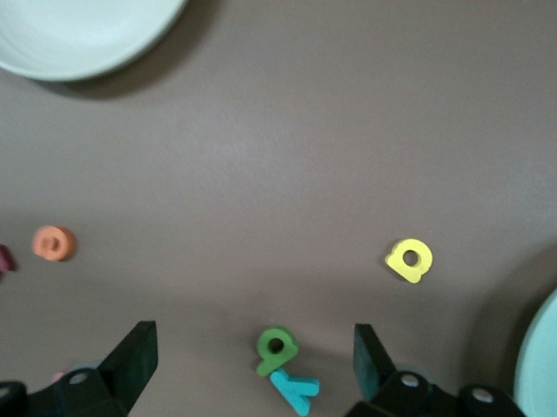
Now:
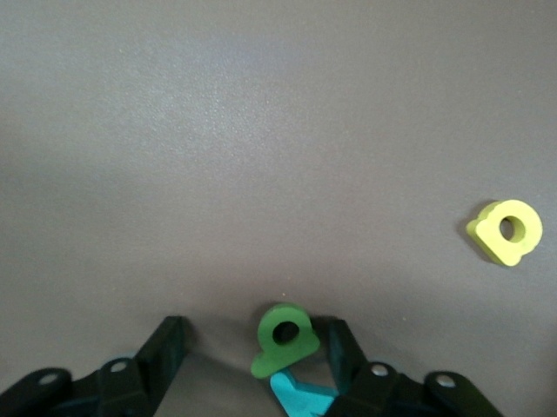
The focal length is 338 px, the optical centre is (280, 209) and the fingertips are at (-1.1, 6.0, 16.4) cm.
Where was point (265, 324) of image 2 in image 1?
[262, 340]
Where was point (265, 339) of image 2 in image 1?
[262, 350]
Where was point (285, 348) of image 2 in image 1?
[276, 355]
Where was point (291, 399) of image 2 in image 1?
[285, 387]
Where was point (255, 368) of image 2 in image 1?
[259, 370]
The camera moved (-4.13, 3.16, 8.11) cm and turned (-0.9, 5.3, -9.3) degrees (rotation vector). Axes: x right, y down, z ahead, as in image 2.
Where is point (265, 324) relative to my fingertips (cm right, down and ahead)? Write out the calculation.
In image 1: (262, 340)
Lens distortion: small
With the camera's turn undone = (262, 340) rotated by (0.9, -5.3, 9.3) degrees = (210, 328)
Disparity in x = 210 - 265 = -55 px
Pixels from centre = 210 - 280 = -70 px
Depth = (focal length · move right - pixels from centre · move ahead) / disparity = (338 · (-4.13) - (-70) · 8.11) / (-55) = (-1395.94 - (-567.7)) / (-55) = -828.24 / (-55) = 15.1 cm
Right of the camera = (x - centre x) · depth / focal length = (265 - 280) · 15.1 / 338 = -0.7 cm
Down from the camera = (y - centre y) · depth / focal length = (324 - 209) · 15.1 / 338 = 5.1 cm
Offset = (right, down, depth) - fingertips = (-0.7, 5.1, 15.1) - (-1.1, 6.0, 16.4) = (0.4, -0.9, -1.3) cm
Is that point where the fingertips would close? yes
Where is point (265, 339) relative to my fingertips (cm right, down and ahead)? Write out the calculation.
In image 1: (262, 350)
Lens distortion: small
With the camera's turn undone = (262, 350) rotated by (0.9, -5.3, 9.3) degrees = (208, 338)
Disparity in x = 208 - 265 = -57 px
Pixels from centre = 208 - 280 = -72 px
Depth = (focal length · move right - pixels from centre · move ahead) / disparity = (338 · (-4.13) - (-72) · 8.11) / (-57) = (-1395.94 - (-583.92)) / (-57) = -812.02 / (-57) = 14.2 cm
Right of the camera = (x - centre x) · depth / focal length = (265 - 280) · 14.2 / 338 = -0.6 cm
Down from the camera = (y - centre y) · depth / focal length = (339 - 209) · 14.2 / 338 = 5.5 cm
Offset = (right, down, depth) - fingertips = (-0.6, 5.5, 14.2) - (-1.1, 6.0, 16.4) = (0.5, -0.5, -2.2) cm
Is that point where the fingertips would close? yes
